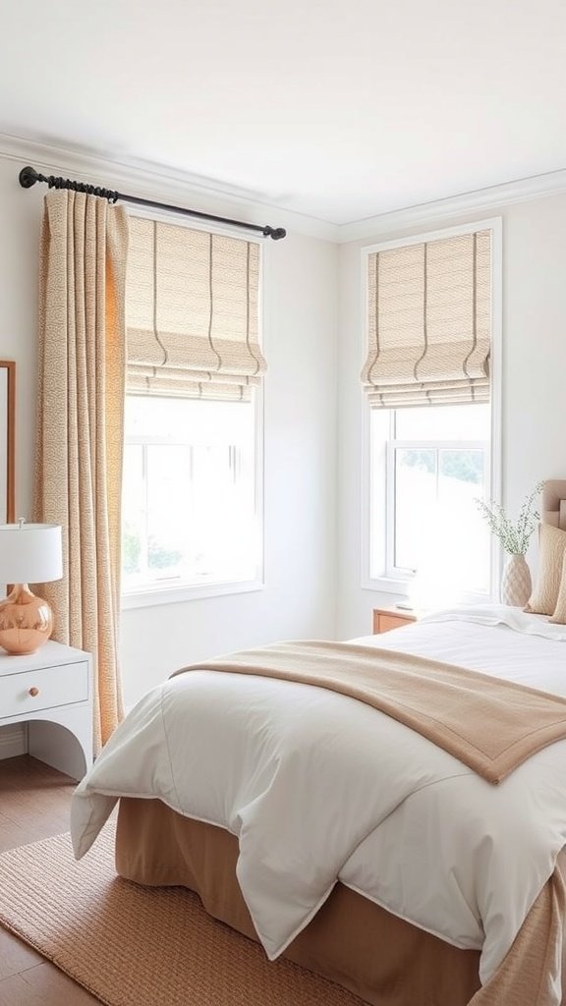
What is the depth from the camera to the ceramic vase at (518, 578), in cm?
416.4
